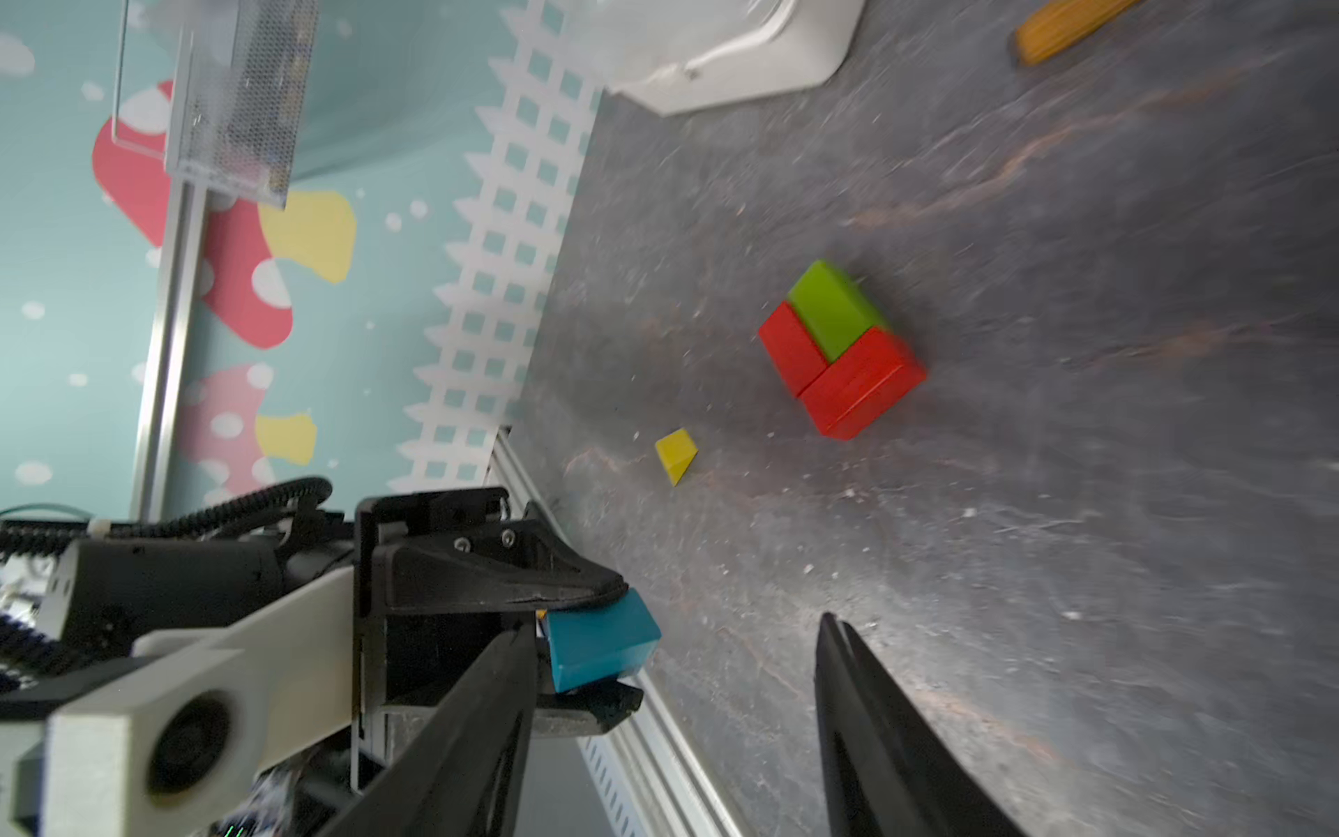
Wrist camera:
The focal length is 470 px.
Q1. Figure out whether the green bar located at (830, 303) or the blue block is nearer the camera.
Options: the blue block | the green bar
A1. the blue block

Q2. Actual length of the blue block, please.
Options: 0.032 metres | 0.015 metres
A2. 0.032 metres

